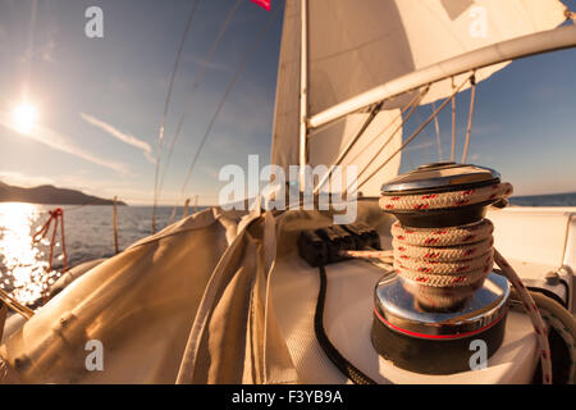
measured depth of the winch top cap: 22.5 cm.
larger item between the winch top cap and the black winch drum: The black winch drum.
depth reading for the black winch drum: 23.1 cm.
